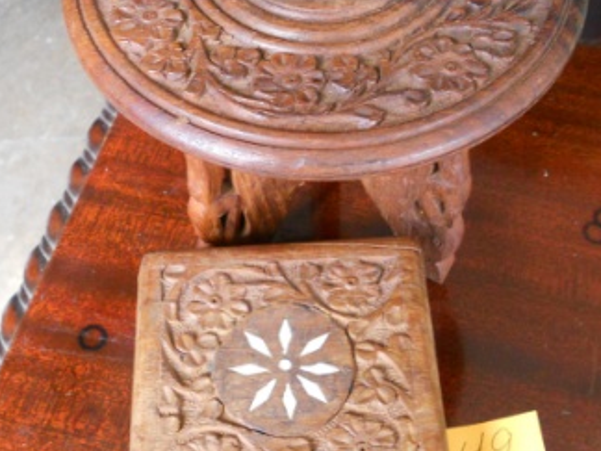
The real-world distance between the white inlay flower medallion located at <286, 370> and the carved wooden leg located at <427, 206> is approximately 13 centimetres.
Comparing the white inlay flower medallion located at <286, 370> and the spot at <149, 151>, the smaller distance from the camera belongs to the white inlay flower medallion located at <286, 370>.
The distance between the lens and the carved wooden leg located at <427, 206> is 74 centimetres.
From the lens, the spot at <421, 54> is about 64 centimetres away.
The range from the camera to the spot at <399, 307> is 68 centimetres.
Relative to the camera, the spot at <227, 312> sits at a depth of 69 centimetres.
